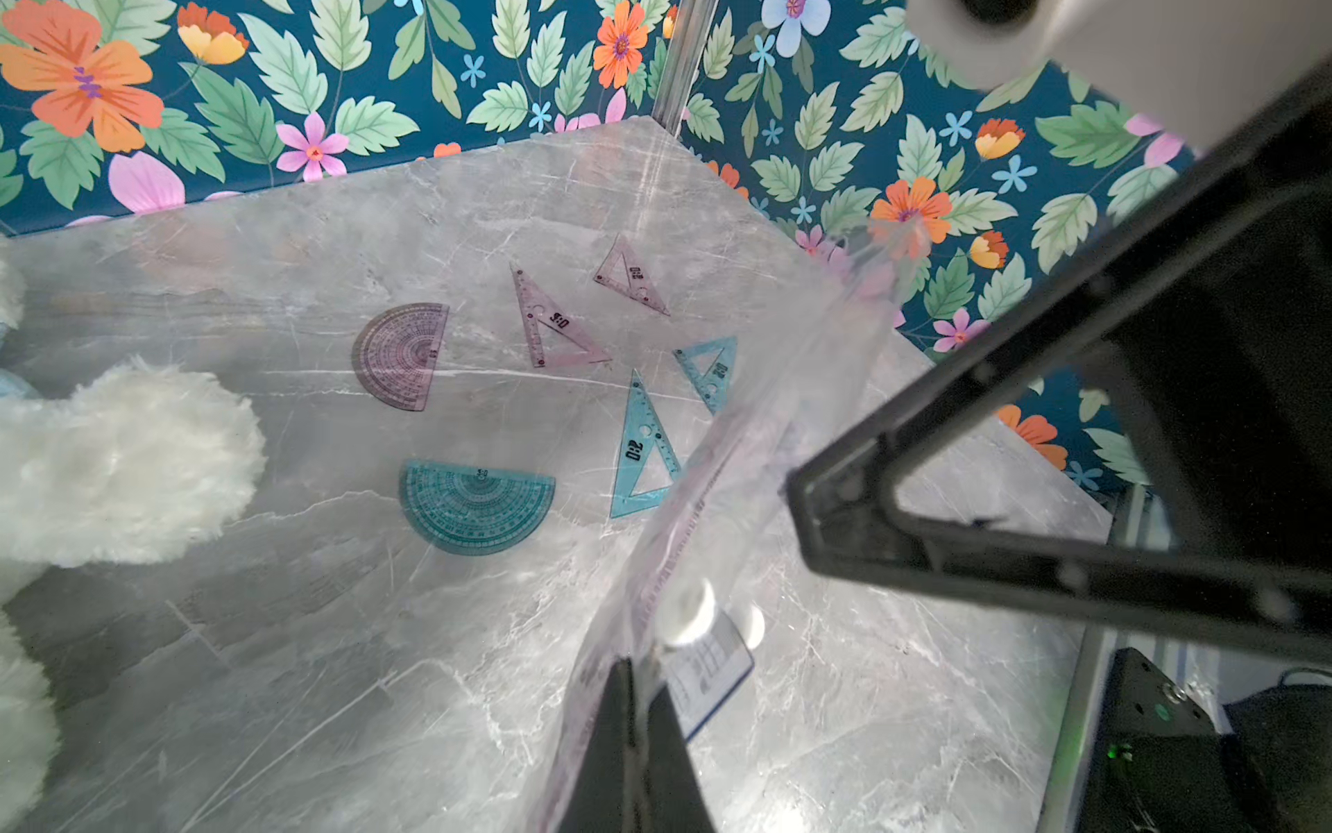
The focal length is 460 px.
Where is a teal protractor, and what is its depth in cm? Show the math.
Position in the image: (474, 510)
Endpoints: (400, 502), (543, 519)
Span in the image = sqrt((543 - 400)^2 + (519 - 502)^2) = 144 px
Actual span ≈ 8.9 cm
Distance = focal length * actual span / span in the image = 460 * 8.9 / 144 = 28.4 cm
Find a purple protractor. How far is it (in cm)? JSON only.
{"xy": [395, 351], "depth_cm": 35.1}
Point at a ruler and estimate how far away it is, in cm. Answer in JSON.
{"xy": [538, 310], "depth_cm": 41.4}
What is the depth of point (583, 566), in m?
0.305
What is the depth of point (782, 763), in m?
0.274
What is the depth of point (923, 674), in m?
0.328
